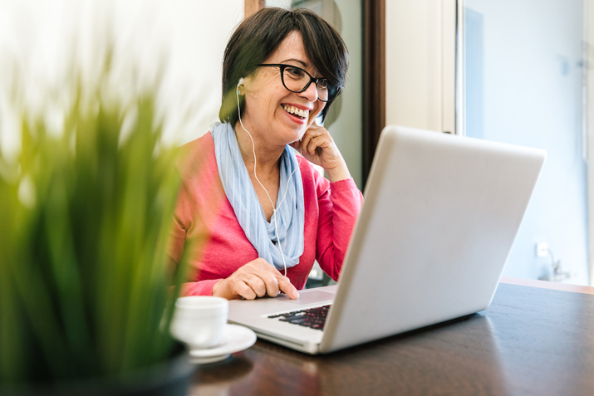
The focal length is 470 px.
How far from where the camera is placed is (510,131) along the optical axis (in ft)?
8.57

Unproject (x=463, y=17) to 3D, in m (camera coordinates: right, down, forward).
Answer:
(0.95, -1.03, 2.72)

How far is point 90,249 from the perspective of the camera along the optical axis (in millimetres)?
220

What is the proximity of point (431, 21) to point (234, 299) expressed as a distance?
239cm

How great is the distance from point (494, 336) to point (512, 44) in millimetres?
2385

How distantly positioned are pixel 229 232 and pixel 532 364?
32.5 inches

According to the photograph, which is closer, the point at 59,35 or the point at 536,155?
the point at 59,35

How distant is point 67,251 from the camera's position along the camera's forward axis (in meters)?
0.21

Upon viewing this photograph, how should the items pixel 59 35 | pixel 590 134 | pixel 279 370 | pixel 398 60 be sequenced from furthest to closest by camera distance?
pixel 398 60, pixel 590 134, pixel 279 370, pixel 59 35

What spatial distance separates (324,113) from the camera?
160 cm

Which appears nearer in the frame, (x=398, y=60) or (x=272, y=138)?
(x=272, y=138)

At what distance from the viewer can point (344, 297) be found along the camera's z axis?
1.71 ft

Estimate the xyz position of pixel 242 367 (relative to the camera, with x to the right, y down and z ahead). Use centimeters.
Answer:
(-6, 19, 53)

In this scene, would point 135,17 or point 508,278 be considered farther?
point 508,278

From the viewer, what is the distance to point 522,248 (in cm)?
257

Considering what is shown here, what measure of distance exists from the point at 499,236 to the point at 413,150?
289mm

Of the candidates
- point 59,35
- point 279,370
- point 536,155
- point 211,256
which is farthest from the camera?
point 211,256

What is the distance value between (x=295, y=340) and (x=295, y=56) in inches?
38.2

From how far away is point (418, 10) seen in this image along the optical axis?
2813mm

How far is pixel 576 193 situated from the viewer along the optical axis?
97.0 inches

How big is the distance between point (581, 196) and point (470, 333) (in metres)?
2.15

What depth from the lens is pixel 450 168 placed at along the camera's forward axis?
56 centimetres

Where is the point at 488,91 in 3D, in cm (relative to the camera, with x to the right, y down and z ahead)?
(108, -60, 268)
